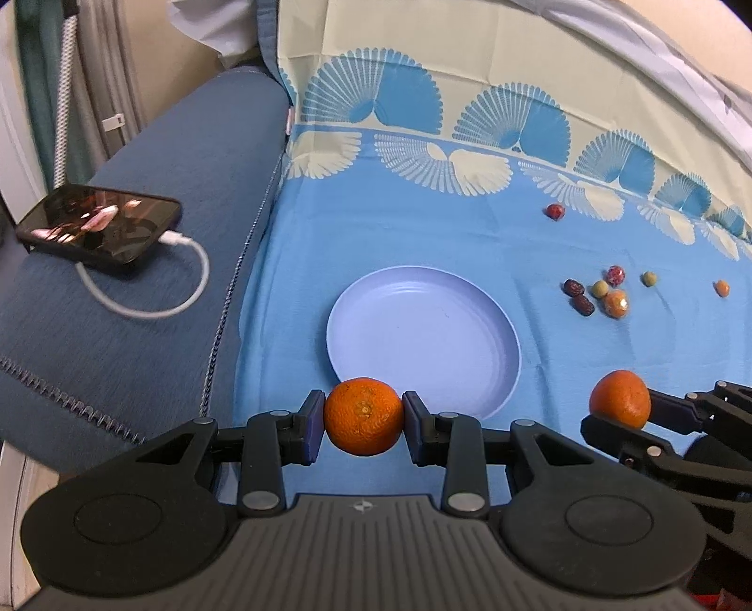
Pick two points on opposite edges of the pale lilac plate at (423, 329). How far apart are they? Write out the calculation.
True size ≈ 20.1 cm
Opposite edges: (333, 305), (520, 368)
Size in pixels = √((520 - 333)² + (368 - 305)²) = 197 px
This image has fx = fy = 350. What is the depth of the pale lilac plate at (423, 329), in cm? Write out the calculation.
Distance = focal length × true size / size in pixels = 350 × 20.1 / 197 = 35.7 cm
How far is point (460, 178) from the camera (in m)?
0.58
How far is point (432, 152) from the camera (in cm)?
61.0
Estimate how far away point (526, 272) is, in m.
0.45
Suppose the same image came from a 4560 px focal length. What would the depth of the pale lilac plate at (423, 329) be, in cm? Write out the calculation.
Distance = focal length × true size / size in pixels = 4560 × 20.1 / 197 = 465.3 cm
